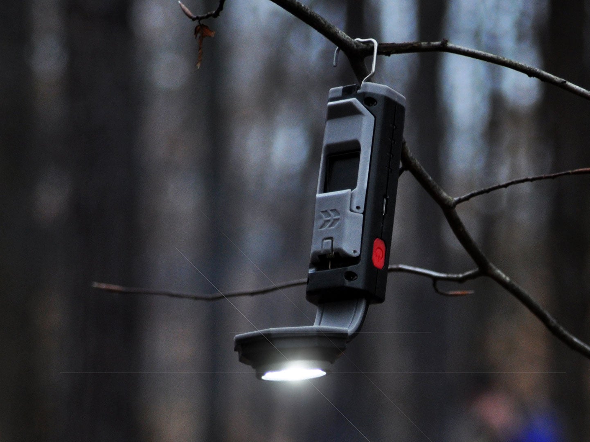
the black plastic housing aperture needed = 4 centimeters
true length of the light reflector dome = 3 centimeters
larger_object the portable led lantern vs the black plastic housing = The portable led lantern
